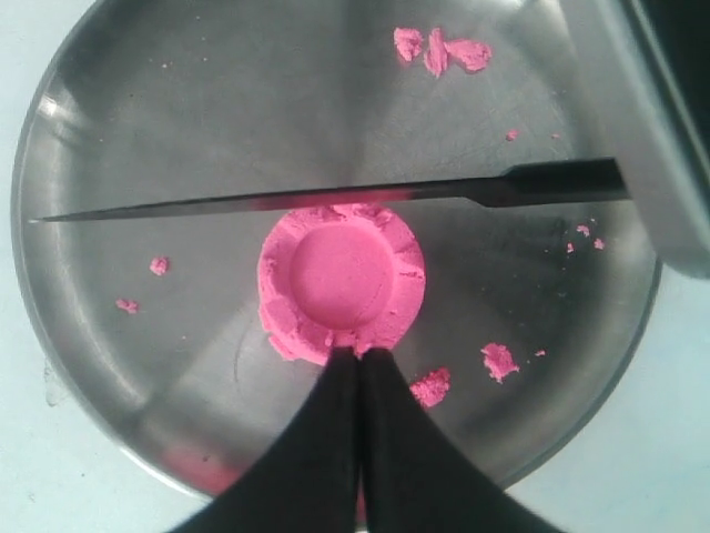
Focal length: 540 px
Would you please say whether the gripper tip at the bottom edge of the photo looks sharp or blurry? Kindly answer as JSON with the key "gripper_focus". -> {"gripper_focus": "blurry"}
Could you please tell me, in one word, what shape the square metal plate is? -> Round
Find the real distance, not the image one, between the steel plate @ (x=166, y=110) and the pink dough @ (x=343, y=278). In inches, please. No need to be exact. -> about 4 inches
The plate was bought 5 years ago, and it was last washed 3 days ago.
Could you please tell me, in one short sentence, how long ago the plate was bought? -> The plate was bought 5 years ago.
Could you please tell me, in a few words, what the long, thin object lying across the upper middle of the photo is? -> A dark-bladed knife
